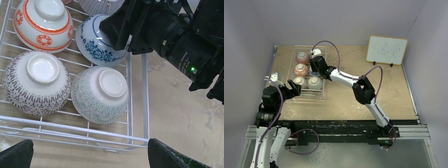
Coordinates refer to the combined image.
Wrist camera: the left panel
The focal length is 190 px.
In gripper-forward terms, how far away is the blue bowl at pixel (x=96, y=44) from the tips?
About 10.2 in.
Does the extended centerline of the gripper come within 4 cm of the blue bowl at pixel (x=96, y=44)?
Nope.
